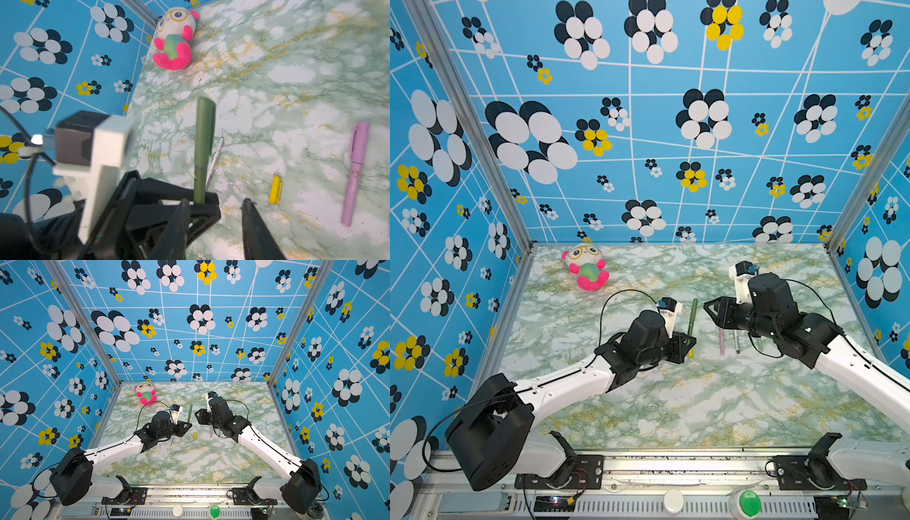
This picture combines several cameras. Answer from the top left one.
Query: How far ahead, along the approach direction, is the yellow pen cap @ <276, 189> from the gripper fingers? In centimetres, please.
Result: 12.8
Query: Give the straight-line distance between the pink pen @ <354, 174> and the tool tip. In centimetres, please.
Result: 23.3
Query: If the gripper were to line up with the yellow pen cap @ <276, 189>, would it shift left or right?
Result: right
